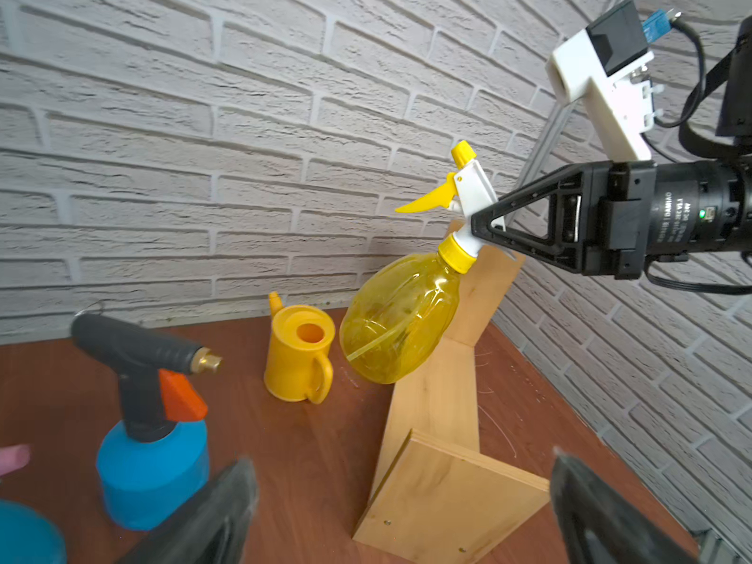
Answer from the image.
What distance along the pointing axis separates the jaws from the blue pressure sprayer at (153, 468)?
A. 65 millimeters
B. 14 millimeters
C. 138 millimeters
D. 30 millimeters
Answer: C
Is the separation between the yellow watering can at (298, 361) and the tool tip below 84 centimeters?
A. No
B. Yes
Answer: B
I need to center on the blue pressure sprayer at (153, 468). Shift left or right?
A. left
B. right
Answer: A
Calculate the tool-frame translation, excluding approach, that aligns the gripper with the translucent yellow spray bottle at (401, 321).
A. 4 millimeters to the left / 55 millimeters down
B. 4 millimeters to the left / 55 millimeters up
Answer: A
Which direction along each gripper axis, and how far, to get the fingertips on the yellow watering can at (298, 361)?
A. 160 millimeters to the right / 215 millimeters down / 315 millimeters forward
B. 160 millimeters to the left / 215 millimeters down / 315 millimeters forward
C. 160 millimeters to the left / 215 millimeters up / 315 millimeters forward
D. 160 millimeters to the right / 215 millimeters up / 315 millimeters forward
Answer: B
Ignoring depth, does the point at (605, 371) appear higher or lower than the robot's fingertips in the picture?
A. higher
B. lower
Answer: A
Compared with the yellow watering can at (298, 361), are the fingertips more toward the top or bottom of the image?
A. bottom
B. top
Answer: A
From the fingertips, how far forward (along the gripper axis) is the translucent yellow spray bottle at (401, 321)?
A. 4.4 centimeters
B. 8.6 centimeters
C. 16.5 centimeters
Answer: C
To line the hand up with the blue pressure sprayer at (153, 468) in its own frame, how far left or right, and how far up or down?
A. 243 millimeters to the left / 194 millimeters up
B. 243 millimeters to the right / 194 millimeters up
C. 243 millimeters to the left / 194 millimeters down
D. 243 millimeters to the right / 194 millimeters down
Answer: C
